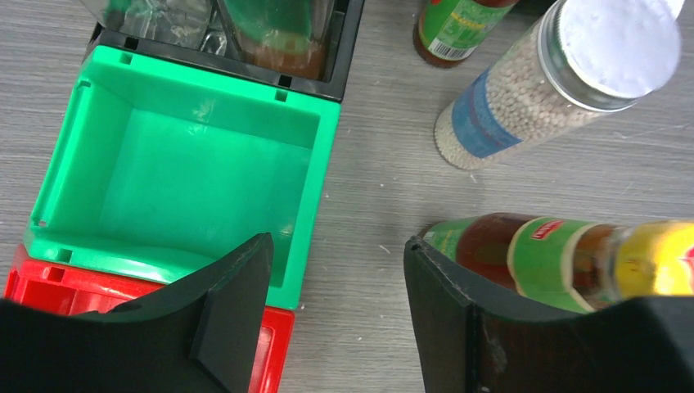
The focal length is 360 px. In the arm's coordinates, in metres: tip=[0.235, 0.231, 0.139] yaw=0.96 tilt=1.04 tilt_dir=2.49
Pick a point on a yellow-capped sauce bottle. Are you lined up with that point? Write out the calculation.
Yellow-capped sauce bottle: at (577, 264)
Spot straight below the gripper: (326, 250)
Gap right in the picture ≈ 0.080 m
Gap up in the picture ≈ -0.008 m
Picture right, in the arm's axes = (cos(yaw), sin(yaw)) = (cos(0.96), sin(0.96)) = (0.574, 0.819)
Picture up, in the arm's axes = (-sin(yaw), cos(yaw)) = (-0.819, 0.574)
Move = gap right × picture right + gap up × picture up = 0.080 × (0.574, 0.819) + (-0.008) × (-0.819, 0.574) = (0.052, 0.061) m
Target = tip + move = (0.235, 0.231) + (0.052, 0.061) = (0.287, 0.292) m
Length of the move = √(0.052² + 0.061²) = 0.080 m
Lined up (within 0.02 m)? 0.080 ≥ 0.02, so no
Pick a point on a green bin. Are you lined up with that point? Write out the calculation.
Green bin: at (189, 165)
Spot straight below the gripper: (326, 250)
Gap right in the picture ≈ -0.104 m
Gap up in the picture ≈ 0.064 m
Picture right, in the arm's axes = (cos(yaw), sin(yaw)) = (cos(0.96), sin(0.96)) = (0.574, 0.819)
Picture up, in the arm's axes = (-sin(yaw), cos(yaw)) = (-0.819, 0.574)
Move = gap right × picture right + gap up × picture up = -0.104 × (0.574, 0.819) + 0.064 × (-0.819, 0.574) = (-0.112, -0.048) m
Target = tip + move = (0.235, 0.231) + (-0.112, -0.048) = (0.123, 0.183) m
Length of the move = √((-0.112)² + (-0.048)²) = 0.122 m
Lined up (within 0.02 m)? 0.122 ≥ 0.02, so no
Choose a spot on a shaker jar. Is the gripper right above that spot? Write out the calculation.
Shaker jar: at (593, 57)
Spot straight below the gripper: (326, 250)
Gap right in the picture ≈ 0.108 m
Gap up in the picture ≈ 0.077 m
Picture right, in the arm's axes = (cos(yaw), sin(yaw)) = (cos(0.96), sin(0.96)) = (0.574, 0.819)
Picture up, in the arm's axes = (-sin(yaw), cos(yaw)) = (-0.819, 0.574)
Move = gap right × picture right + gap up × picture up = 0.108 × (0.574, 0.819) + 0.077 × (-0.819, 0.574) = (-0.001, 0.133) m
Target = tip + move = (0.235, 0.231) + (-0.001, 0.133) = (0.234, 0.364) m
Length of the move = √((-0.001)² + 0.133²) = 0.133 m
Lined up (within 0.02 m)? 0.133 ≥ 0.02, so no
